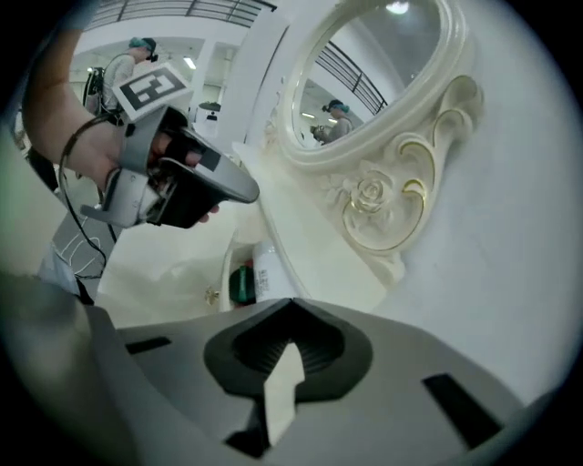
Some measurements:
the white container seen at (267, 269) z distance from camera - 16.3 centimetres
